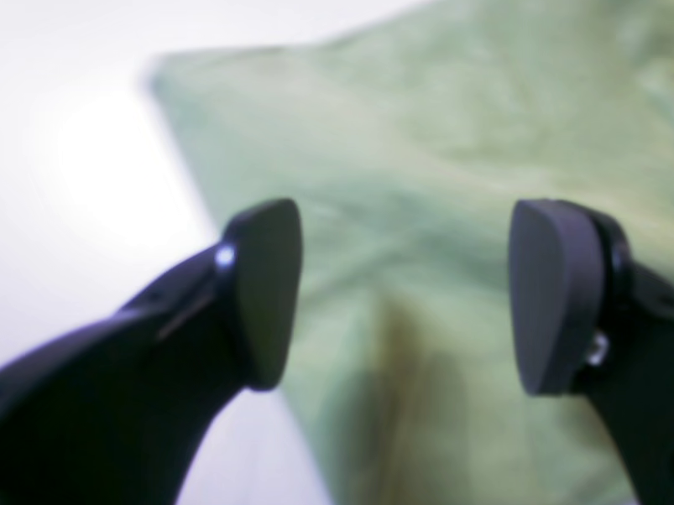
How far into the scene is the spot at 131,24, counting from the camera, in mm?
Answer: 210 mm
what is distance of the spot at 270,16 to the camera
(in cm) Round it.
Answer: 21 cm
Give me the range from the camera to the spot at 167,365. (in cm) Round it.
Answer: 7 cm
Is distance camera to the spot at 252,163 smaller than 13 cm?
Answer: no
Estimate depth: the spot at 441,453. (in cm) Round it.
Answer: 16 cm
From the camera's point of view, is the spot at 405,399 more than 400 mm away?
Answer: no
